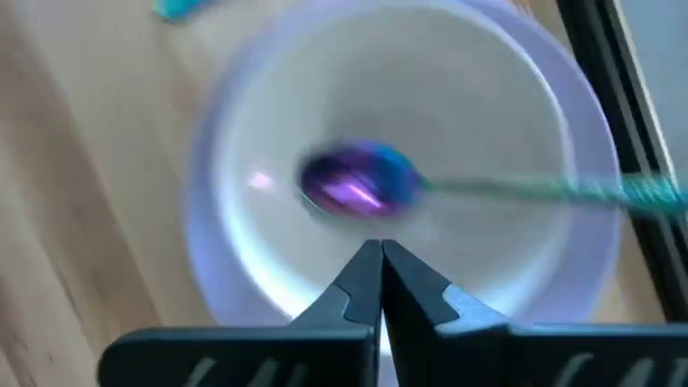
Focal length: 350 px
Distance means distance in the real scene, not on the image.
The direct distance between pixel 435,108 and pixel 120,41 works out to 0.196 m.
The offset in depth of pixel 383,202 relative to pixel 396,355 is 0.121 m.
The range from the camera to pixel 203,87 is 0.215 m.
Measured point to point, pixel 383,202 and pixel 396,355 are 0.126 m apart.
Measured from the camera, pixel 435,108 is 0.207 m away.
Pixel 120,41 sits 0.210 m from the camera.
